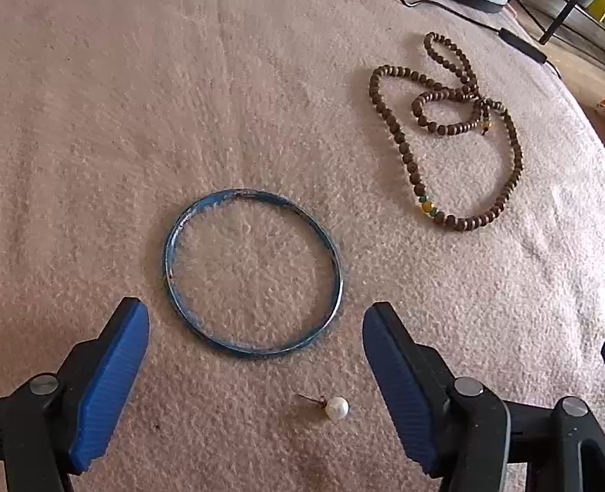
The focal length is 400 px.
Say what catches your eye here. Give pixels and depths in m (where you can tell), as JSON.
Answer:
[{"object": "pearl stud", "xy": [336, 406], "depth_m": 0.134}, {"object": "thin blue bangle", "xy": [252, 272]}]

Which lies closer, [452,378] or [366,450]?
[452,378]

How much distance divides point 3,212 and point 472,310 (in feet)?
0.69

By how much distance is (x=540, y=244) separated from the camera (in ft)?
0.72

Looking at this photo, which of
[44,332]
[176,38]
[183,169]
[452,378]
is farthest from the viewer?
[176,38]

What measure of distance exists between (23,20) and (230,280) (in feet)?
0.66

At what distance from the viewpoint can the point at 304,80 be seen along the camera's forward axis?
0.684ft

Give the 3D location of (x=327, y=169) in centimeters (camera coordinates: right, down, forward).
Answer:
(1.2, -3.6, 18.4)

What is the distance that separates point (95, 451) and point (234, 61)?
0.20m

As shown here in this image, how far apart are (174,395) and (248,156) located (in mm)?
106

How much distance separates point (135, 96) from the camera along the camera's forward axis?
0.17m

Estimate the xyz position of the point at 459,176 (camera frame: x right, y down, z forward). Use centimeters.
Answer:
(9.2, -3.8, 21.5)

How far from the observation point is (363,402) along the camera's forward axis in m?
0.14

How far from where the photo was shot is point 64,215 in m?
0.13

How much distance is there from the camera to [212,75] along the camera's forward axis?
7.42 inches

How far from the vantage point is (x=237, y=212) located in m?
0.16

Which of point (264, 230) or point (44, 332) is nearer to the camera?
point (44, 332)

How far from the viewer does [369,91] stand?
220 millimetres
